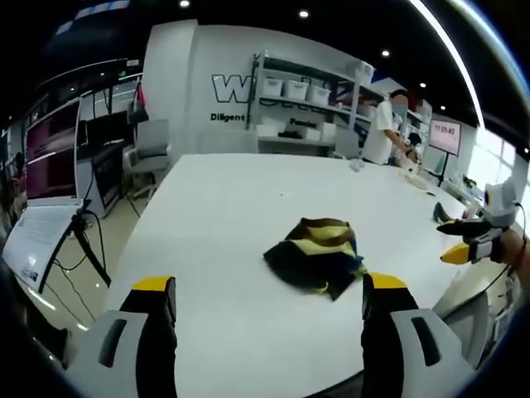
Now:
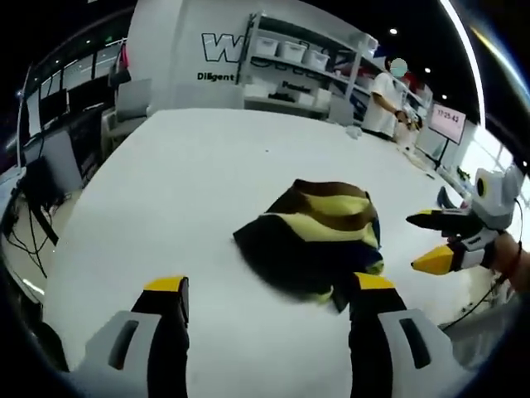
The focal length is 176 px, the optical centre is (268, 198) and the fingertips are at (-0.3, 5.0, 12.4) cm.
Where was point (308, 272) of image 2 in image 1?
[310, 274]
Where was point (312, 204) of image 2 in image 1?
[311, 232]
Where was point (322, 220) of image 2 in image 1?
[317, 241]
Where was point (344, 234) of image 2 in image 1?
[330, 248]
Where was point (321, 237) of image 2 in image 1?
[316, 252]
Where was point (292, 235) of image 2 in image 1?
[300, 252]
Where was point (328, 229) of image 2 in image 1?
[320, 246]
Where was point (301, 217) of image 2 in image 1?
[305, 241]
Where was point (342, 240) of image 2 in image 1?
[329, 252]
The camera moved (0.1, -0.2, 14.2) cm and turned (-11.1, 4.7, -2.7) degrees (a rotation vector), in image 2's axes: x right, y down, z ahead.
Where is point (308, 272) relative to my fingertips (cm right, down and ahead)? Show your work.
Match in image 1: (310, 274)
Lens distortion: too large to triangulate
Depth ≈ 19.2 cm
Right of the camera ≈ 4.7 cm
Down from the camera ≈ 8.7 cm
From the fingertips = (right, down, depth) − fingertips = (4.7, 8.7, 19.2) − (-0.3, 5.0, 12.4) = (5.0, 3.7, 6.8) cm
Would the fingertips close on that exact spot? no
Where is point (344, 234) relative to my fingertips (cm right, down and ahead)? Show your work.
Match in image 1: (330, 248)
Lens distortion: small
Corrected for the turn = (330, 248) rotated by (11.1, -4.7, 2.7) degrees = (311, 214)
Disparity in x = 311 − 344 = -33 px
Pixels from centre = 311 − 268 = 43 px
Depth = (focal length × move right − pixels from centre × move ahead) ÷ disparity = (176 × 0.1 − 43 × 14.2) ÷ (-33) = (17.6 − 610.6) ÷ (-33) = -593 ÷ (-33) = 18.0 cm
Right of the camera ≈ 8.5 cm
Down from the camera ≈ 3.9 cm
From the fingertips = (right, down, depth) − fingertips = (8.5, 3.9, 18.0) − (-0.3, 5.0, 12.4) = (8.8, -1.1, 5.6) cm
Would the fingertips close on that exact spot? no
